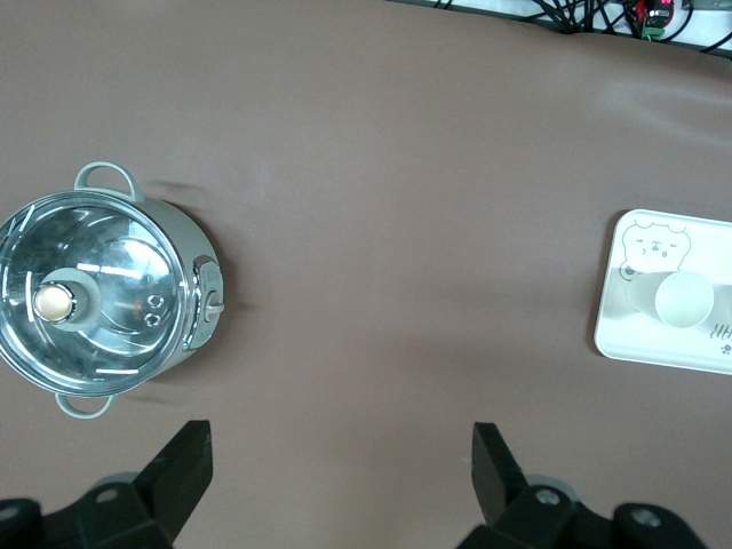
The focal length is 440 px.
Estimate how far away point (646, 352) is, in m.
0.656
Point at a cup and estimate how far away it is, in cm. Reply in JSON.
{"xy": [677, 297], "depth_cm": 56.9}
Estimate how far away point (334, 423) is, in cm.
66.5
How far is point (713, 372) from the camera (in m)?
0.664
